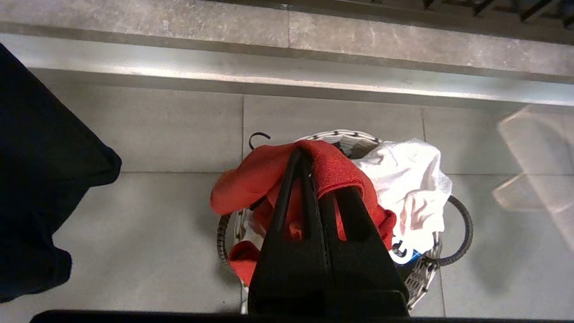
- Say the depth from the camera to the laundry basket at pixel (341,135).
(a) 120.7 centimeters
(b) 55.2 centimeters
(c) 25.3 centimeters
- b
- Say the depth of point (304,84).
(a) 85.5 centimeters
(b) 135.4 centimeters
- a
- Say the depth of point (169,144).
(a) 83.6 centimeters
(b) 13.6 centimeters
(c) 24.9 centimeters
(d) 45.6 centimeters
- a
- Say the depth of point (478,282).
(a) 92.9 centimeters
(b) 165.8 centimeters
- a
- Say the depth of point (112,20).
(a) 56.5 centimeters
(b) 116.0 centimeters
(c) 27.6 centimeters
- a
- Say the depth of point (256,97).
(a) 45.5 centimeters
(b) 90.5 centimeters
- b
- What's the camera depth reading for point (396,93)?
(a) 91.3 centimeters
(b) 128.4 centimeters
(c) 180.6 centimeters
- a
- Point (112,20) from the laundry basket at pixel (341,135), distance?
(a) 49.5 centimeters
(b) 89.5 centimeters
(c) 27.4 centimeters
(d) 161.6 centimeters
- a
